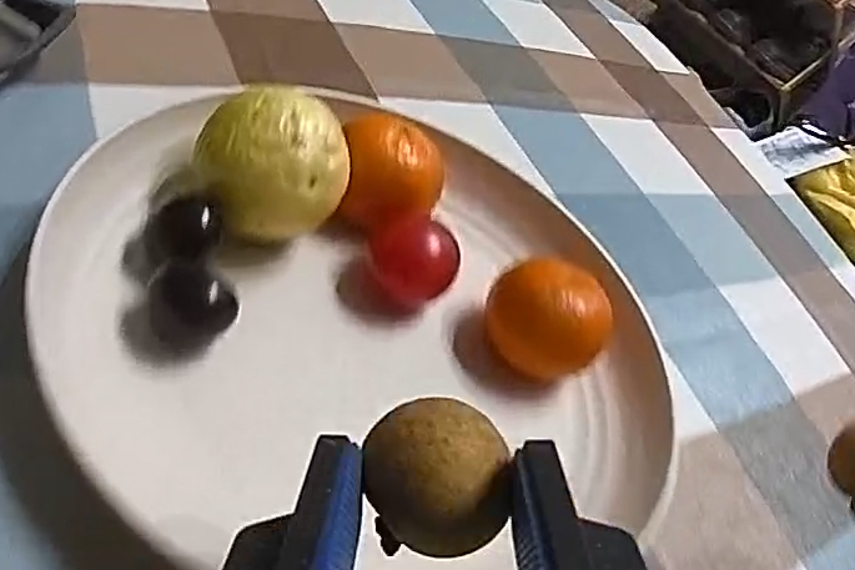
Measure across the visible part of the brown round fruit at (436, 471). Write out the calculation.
Actual size ≈ 2.9 cm
Edges: (436, 397), (436, 559)
Size in pixels = 559 - 397 = 162 px
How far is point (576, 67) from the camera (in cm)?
53.7
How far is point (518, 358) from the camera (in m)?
0.279
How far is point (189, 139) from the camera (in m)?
0.280
